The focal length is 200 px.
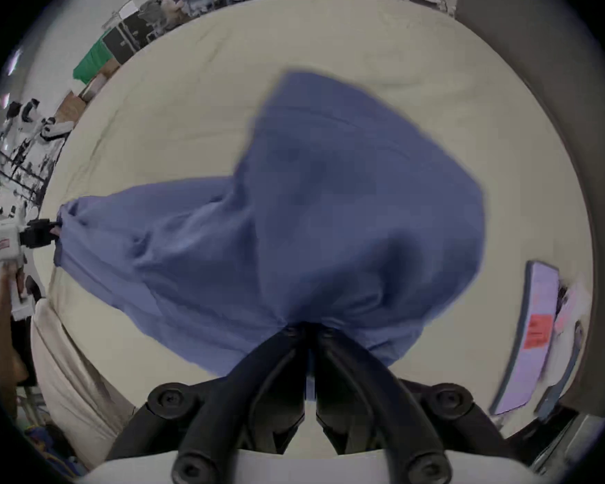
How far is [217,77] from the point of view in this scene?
8.01 inches

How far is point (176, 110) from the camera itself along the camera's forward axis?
198mm

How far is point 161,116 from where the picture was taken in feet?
0.658

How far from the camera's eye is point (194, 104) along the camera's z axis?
193 mm

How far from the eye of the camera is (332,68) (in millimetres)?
180

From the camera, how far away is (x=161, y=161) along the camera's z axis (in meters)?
0.184

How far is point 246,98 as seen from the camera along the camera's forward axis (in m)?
0.181

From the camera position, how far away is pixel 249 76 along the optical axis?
7.57 inches
